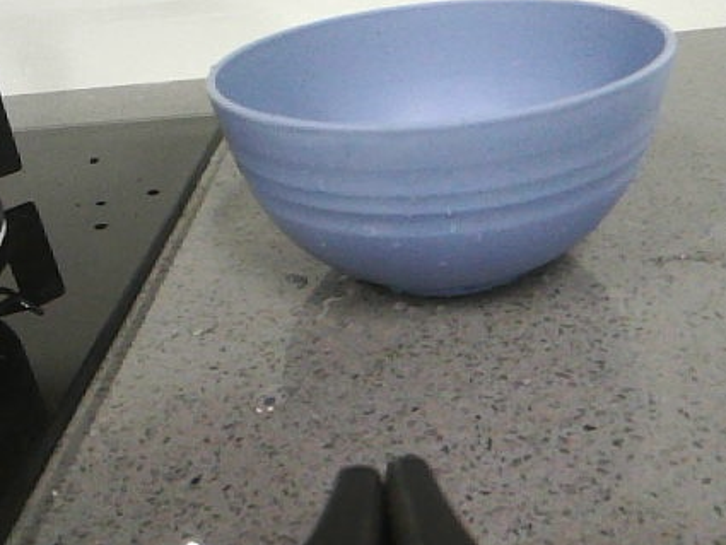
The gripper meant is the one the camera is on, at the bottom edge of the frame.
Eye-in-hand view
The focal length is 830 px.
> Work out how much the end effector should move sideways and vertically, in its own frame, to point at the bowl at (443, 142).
right: 1.5 cm, up: 3.3 cm
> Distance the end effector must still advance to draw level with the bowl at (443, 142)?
11.6 cm
